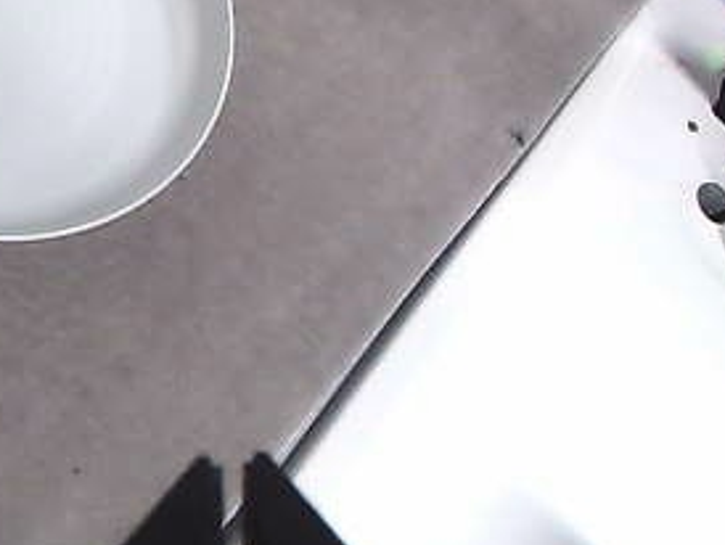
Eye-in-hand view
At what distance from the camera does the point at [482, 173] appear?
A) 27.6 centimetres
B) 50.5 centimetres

B

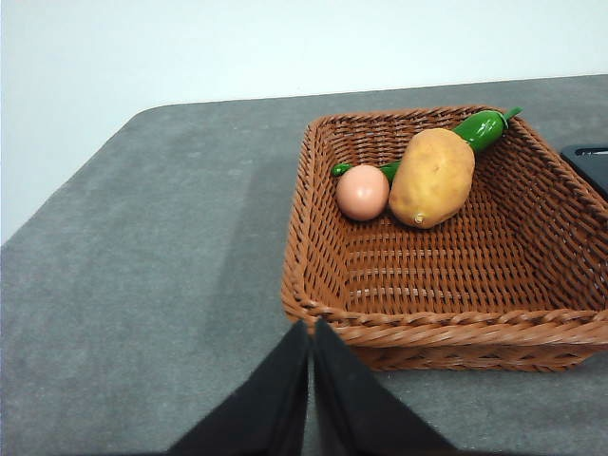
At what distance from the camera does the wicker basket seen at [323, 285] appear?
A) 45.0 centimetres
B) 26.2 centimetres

B

